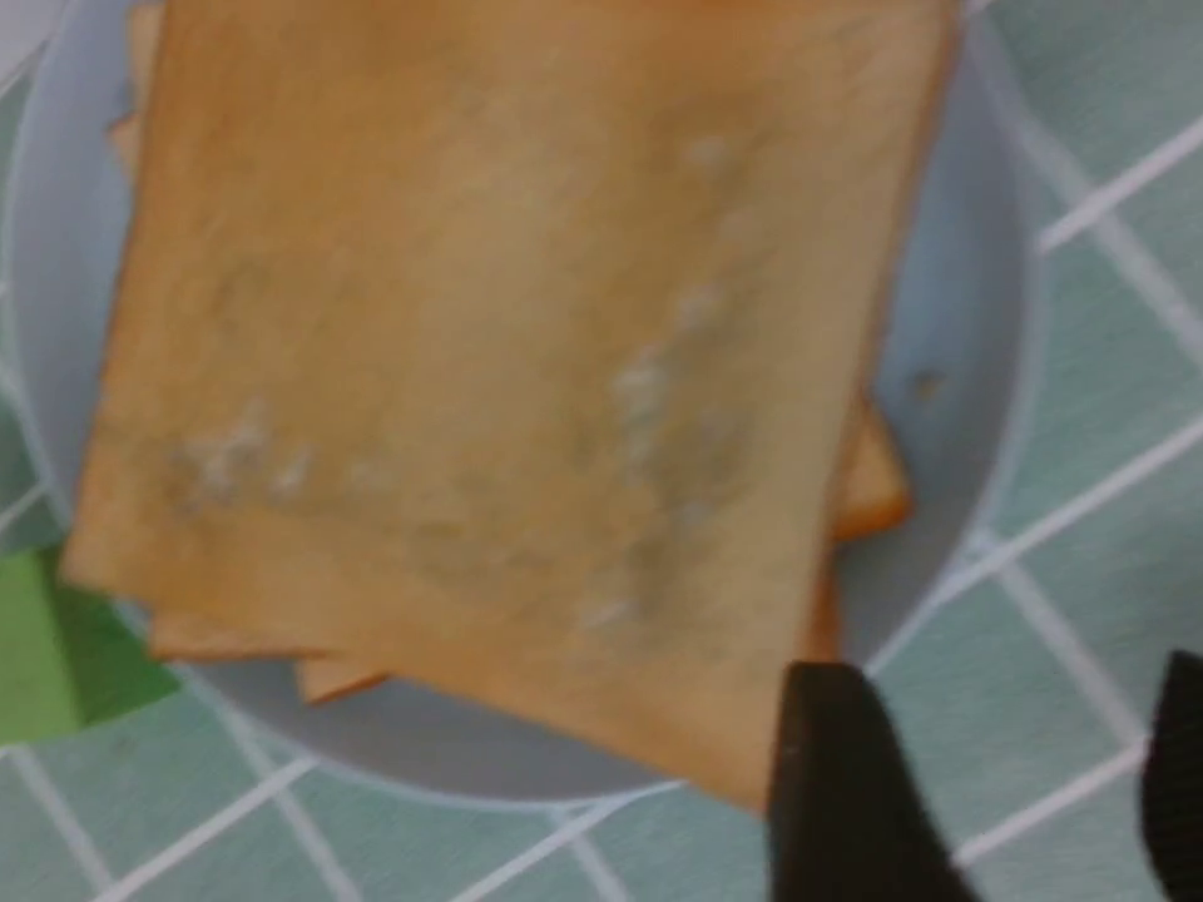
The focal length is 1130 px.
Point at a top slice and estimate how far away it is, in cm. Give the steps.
Position in the image: (486, 352)
Endpoints: (128, 250), (857, 405)
Apparent size = sqrt((857 - 128)^2 + (405 - 250)^2) = 745 px
Real size: about 11.2 cm
Distance = focal length * real size / apparent size = 1130 * 11.2 / 745 = 17.0 cm
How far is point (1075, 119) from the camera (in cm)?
19.1
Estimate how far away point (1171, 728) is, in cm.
10.7
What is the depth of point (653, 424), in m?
0.16
